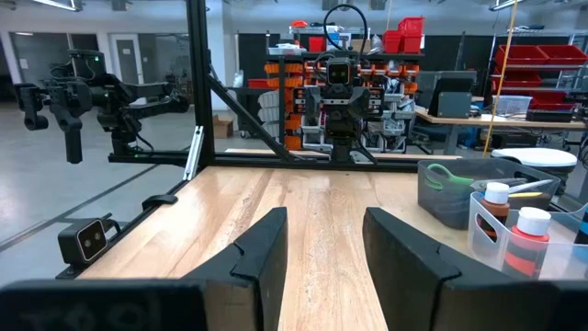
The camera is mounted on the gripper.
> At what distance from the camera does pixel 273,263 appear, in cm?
around 7.5 cm
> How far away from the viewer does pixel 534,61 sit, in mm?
around 3193 mm
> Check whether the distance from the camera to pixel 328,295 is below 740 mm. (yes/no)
yes
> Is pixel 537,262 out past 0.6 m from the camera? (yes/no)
no
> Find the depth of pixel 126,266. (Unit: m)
around 0.383 m
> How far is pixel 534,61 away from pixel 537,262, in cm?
around 389.3 cm
